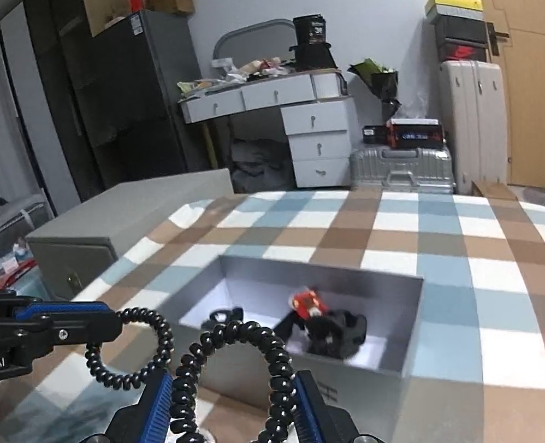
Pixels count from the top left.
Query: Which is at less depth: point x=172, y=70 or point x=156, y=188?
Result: point x=156, y=188
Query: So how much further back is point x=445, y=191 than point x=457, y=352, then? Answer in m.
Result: 1.130 m
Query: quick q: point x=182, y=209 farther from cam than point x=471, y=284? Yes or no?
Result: yes
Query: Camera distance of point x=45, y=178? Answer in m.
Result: 2.687 m
